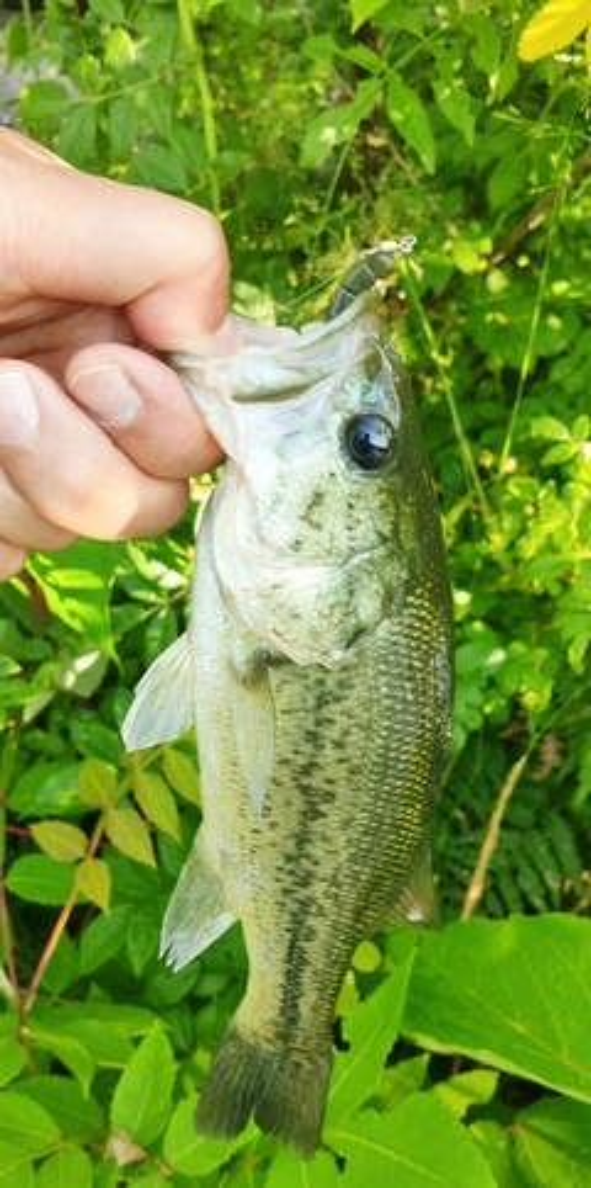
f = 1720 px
Q1. distance from the plant stem near 449,398 to the green leaf near 368,1043?
A1. approximately 6.5 inches

Q2. Camera-to-plant stem near 449,398 range?
A2. approximately 16.5 inches

Q3. Identify the one closer to the camera: the spot at pixel 144,223 or the spot at pixel 488,329.
A3. the spot at pixel 144,223

Q4. How far does the camera sit from the green leaf near 368,1043?
A4. approximately 12.7 inches

Q5. Is the spot at pixel 107,935 or is the spot at pixel 336,785 the farther one from the camera?
A5. the spot at pixel 107,935

Q6. I'm wondering how far the spot at pixel 488,329 is from the spot at pixel 336,785.
A6. approximately 7.3 inches

